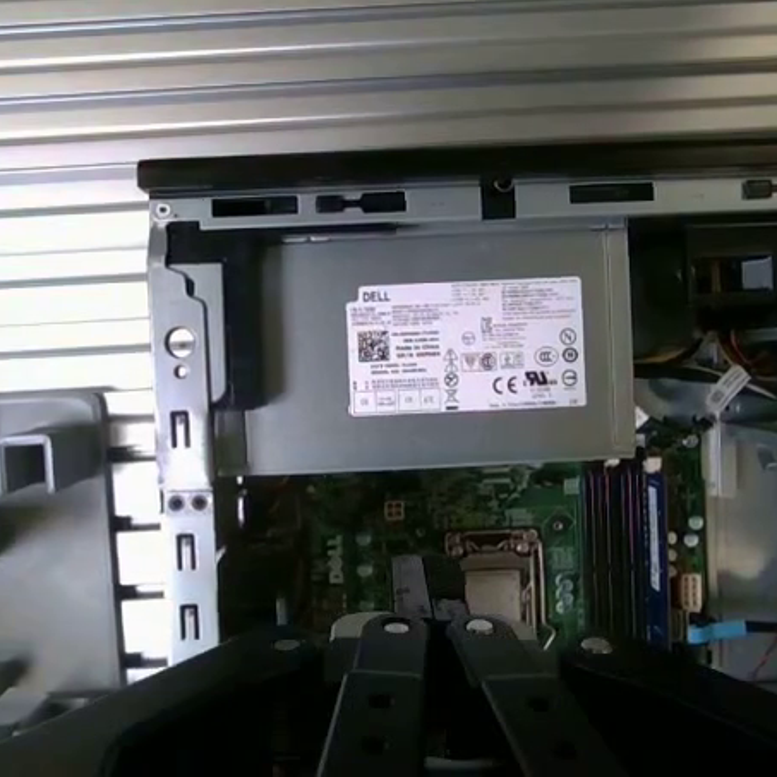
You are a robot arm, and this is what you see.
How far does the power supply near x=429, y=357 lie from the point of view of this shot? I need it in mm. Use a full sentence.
Along the camera's viewing axis, the power supply near x=429, y=357 is 224 mm out.

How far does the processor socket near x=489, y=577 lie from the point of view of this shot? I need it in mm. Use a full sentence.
Along the camera's viewing axis, the processor socket near x=489, y=577 is 365 mm out.

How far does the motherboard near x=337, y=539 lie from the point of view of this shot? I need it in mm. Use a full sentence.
Along the camera's viewing axis, the motherboard near x=337, y=539 is 369 mm out.

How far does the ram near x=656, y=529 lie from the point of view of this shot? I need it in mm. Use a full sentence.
Along the camera's viewing axis, the ram near x=656, y=529 is 346 mm out.

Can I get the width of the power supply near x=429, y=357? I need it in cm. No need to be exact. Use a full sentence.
The estimated width of the power supply near x=429, y=357 is 8 cm.

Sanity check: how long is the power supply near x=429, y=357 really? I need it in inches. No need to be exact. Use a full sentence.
The estimate for the length of the power supply near x=429, y=357 is 5 in.

